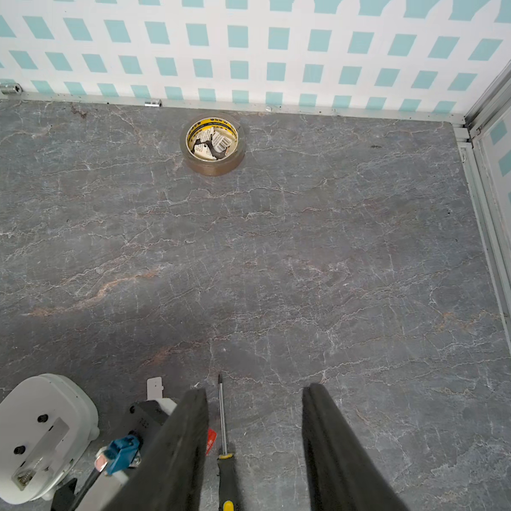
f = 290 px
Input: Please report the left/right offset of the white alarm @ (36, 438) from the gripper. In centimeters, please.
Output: Roughly 22.2cm left.
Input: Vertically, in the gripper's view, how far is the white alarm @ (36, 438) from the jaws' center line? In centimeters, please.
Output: 20.3cm down relative to the gripper axis.
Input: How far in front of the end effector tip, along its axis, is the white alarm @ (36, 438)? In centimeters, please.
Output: Approx. 11.3cm.
